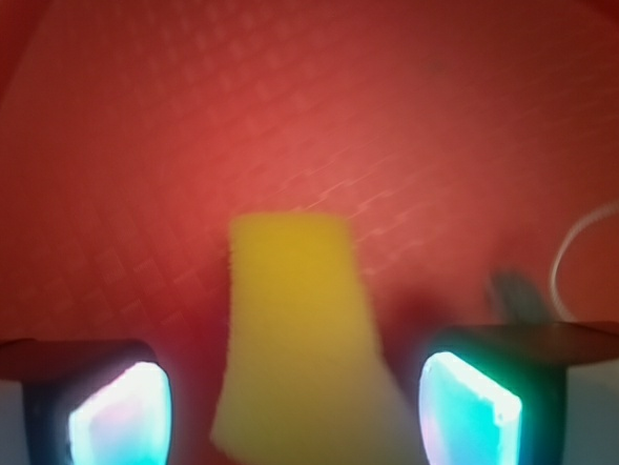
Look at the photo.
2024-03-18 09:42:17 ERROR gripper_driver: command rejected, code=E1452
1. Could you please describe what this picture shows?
A soft-looking yellow object lies on a textured red surface between two brightly lit gripper fingertips, with a blurry greyish item and a thin pale curved line off to the right.
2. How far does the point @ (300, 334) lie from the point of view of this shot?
about 98 millimeters
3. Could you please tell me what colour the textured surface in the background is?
The textured surface is red.
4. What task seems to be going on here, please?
The gripper seems to be lining up to pick up the soft-looking object between its fingers.
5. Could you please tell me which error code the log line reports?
Error code E1452
